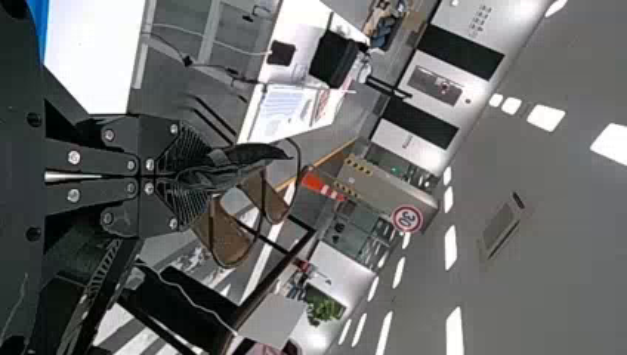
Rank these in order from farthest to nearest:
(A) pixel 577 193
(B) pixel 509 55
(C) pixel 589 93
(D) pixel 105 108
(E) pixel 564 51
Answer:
(B) pixel 509 55 → (E) pixel 564 51 → (C) pixel 589 93 → (A) pixel 577 193 → (D) pixel 105 108

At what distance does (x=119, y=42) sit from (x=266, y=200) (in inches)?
63.44

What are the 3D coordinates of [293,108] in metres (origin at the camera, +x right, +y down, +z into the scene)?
(-0.093, -0.304, 1.447)

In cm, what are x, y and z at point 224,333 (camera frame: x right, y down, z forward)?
(-42.7, 74.9, 150.9)

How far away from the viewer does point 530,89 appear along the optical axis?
213.79 inches

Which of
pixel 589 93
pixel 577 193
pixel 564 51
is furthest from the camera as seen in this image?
pixel 564 51

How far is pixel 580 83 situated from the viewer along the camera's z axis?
12.333ft

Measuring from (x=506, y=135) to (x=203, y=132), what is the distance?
5.17 m

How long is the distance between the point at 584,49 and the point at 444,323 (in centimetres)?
398.2

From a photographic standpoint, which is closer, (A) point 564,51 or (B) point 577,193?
(B) point 577,193

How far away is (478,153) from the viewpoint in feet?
21.44

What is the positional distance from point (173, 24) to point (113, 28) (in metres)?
1.21

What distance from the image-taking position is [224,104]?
7.365ft

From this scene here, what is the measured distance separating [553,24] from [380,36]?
158.63 inches

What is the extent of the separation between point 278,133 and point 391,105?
7834mm

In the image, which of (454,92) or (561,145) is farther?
(454,92)

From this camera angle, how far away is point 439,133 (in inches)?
337.52

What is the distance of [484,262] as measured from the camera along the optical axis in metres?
3.75

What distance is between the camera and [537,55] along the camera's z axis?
615.7 centimetres

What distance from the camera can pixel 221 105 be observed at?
222.8cm

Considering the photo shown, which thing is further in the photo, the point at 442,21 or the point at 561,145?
the point at 442,21

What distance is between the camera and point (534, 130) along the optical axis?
14.222 feet

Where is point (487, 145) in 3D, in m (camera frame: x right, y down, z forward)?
(3.346, -0.585, 6.160)
